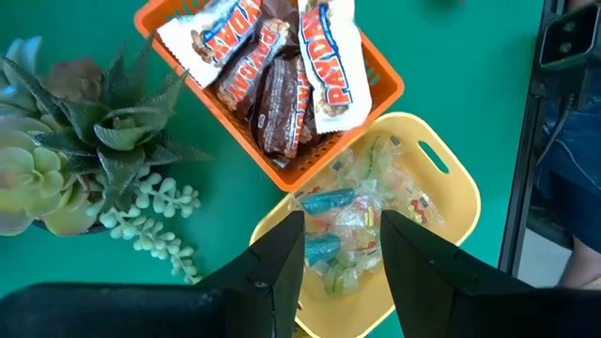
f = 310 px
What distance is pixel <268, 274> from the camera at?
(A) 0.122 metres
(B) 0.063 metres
(B) 0.063 metres
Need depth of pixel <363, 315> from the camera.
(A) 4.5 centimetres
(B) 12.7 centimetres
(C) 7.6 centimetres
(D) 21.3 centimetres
(D) 21.3 centimetres
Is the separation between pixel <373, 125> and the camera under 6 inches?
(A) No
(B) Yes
(A) No
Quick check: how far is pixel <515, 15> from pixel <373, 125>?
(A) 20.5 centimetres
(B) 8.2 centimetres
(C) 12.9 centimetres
(A) 20.5 centimetres
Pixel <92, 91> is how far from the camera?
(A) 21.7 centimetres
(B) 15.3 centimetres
(B) 15.3 centimetres
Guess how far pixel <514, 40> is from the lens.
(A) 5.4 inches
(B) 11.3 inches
(B) 11.3 inches
